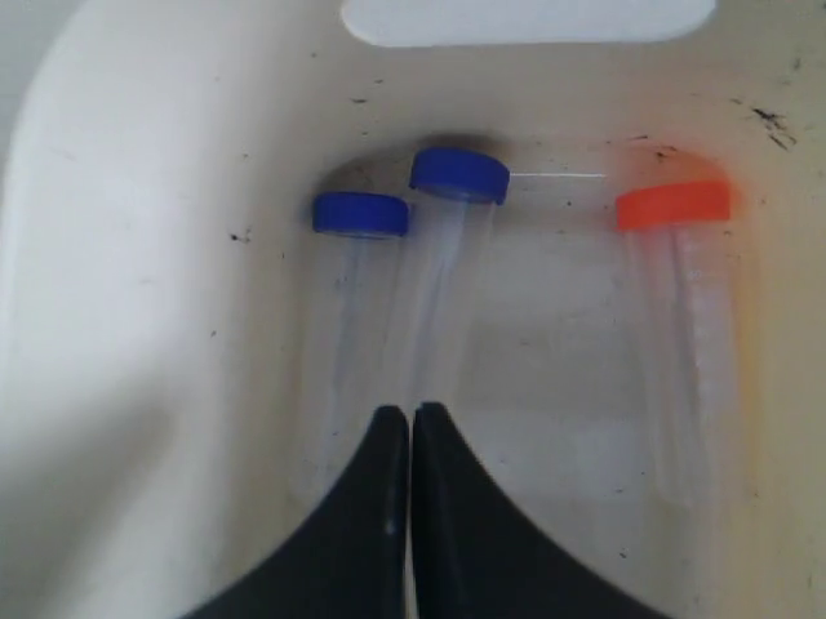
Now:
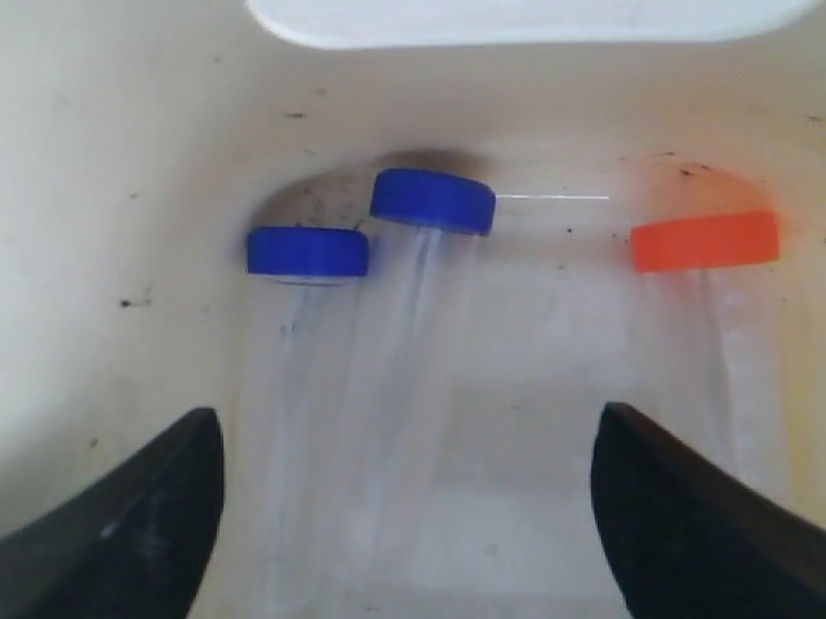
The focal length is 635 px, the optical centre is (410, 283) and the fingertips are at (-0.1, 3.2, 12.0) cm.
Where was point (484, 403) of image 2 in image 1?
[499, 340]
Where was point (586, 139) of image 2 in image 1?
[578, 124]
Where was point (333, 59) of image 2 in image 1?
[392, 55]
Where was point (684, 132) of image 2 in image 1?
[650, 117]
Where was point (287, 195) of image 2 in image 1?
[344, 171]
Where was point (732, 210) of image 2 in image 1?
[693, 180]
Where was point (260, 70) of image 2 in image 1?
[340, 63]
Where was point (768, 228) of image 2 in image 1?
[721, 194]
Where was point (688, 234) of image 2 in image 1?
[657, 197]
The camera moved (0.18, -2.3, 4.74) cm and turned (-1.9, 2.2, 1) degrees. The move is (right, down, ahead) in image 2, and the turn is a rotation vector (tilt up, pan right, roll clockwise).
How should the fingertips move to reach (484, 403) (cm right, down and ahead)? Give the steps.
Same point in image 1: (499, 340)
Lens distortion: small
Without the rotation = (499, 340) rotated by (1.9, -2.2, -1) degrees = (475, 317)
Disparity in y = 317 - 403 = -86 px
Pixels from centre = 317 - 283 = 34 px
Depth = (focal length · move down - pixels from centre · move ahead) / disparity = (635 · (-2.3) - 34 · 4.74) / (-86) = (-1460.5 - 161.16) / (-86) = -1621.66 / (-86) = 18.9 cm
Right of the camera = (x - centre x) · depth / focal length = (484 - 410) · 18.9 / 635 = 2.2 cm
Down from the camera = (y - centre y) · depth / focal length = (403 - 283) · 18.9 / 635 = 3.6 cm
Offset = (right, down, depth) - fingertips = (2.2, 3.6, 18.9) - (-0.1, 3.2, 12.0) = (2.3, 0.4, 6.9) cm
Is that point where the fingertips would close? no
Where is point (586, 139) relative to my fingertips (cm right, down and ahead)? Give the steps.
Same point in image 1: (578, 124)
Lens distortion: small
Without the rotation = (578, 124) rotated by (1.9, -2.2, -1) degrees = (551, 100)
Disparity in y = 100 - 139 = -39 px
Pixels from centre = 100 - 283 = -183 px
Depth = (focal length · move down - pixels from centre · move ahead) / disparity = (635 · (-2.3) - (-183) · 4.74) / (-39) = (-1460.5 - (-867.42)) / (-39) = -593.08 / (-39) = 15.2 cm
Right of the camera = (x - centre x) · depth / focal length = (586 - 410) · 15.2 / 635 = 4.2 cm
Down from the camera = (y - centre y) · depth / focal length = (139 - 283) · 15.2 / 635 = -3.4 cm
Offset = (right, down, depth) - fingertips = (4.2, -3.4, 15.2) - (-0.1, 3.2, 12.0) = (4.3, -6.6, 3.2) cm
Is that point where the fingertips would close? no
